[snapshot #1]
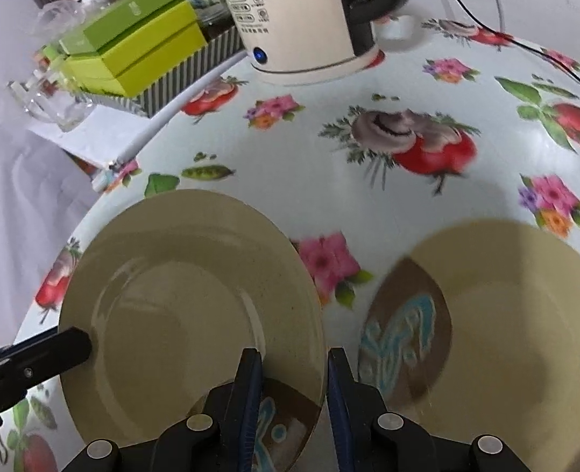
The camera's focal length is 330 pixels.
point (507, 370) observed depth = 0.13 m
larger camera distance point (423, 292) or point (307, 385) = point (423, 292)
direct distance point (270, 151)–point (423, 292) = 0.17 m
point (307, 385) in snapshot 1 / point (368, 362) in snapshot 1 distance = 0.04 m
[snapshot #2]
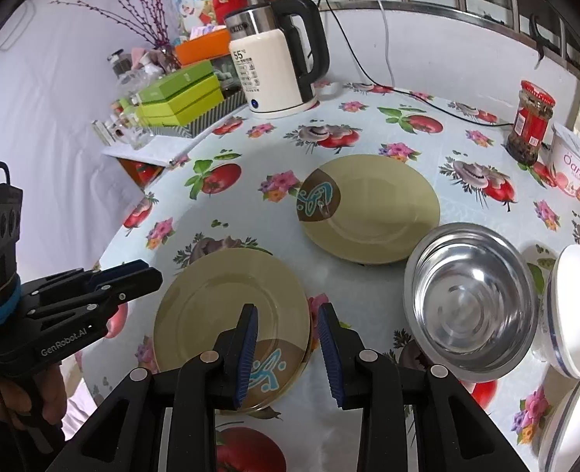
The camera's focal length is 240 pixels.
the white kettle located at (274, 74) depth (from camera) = 0.36 m
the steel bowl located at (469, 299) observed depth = 0.16 m
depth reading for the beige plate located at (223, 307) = 0.20 m
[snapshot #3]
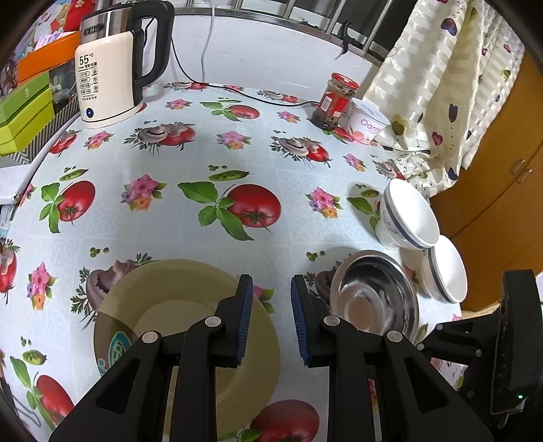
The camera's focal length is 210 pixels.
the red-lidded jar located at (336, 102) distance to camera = 0.37 m
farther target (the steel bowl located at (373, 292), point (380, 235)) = point (380, 235)
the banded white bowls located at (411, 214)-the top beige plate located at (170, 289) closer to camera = the top beige plate
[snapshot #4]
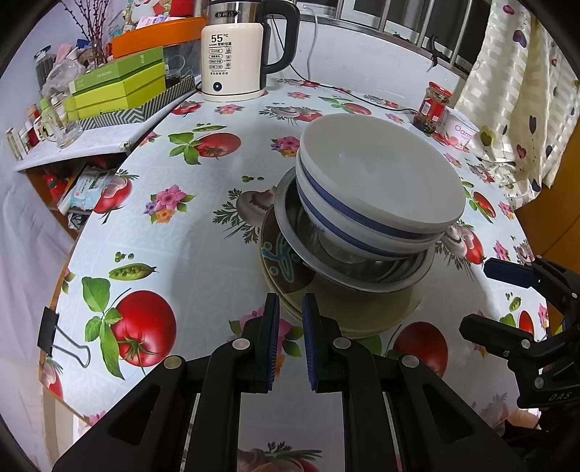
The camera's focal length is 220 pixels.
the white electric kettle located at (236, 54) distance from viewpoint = 0.30 m
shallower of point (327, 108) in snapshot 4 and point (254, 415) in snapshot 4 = point (254, 415) in snapshot 4
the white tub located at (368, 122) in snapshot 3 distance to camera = 0.41 m
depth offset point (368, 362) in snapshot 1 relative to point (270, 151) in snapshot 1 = -0.12 m
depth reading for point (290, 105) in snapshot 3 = 0.46 m
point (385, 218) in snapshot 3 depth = 0.24 m
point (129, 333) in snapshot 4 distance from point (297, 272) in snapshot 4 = 0.15 m
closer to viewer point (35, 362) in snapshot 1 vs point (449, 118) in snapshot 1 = point (35, 362) in snapshot 1
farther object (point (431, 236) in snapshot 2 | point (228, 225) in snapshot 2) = point (228, 225) in snapshot 2
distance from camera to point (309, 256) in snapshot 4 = 0.13 m
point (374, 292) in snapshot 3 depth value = 0.23 m
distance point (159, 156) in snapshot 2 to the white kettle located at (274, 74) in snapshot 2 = 0.32 m
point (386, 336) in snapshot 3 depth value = 0.06 m
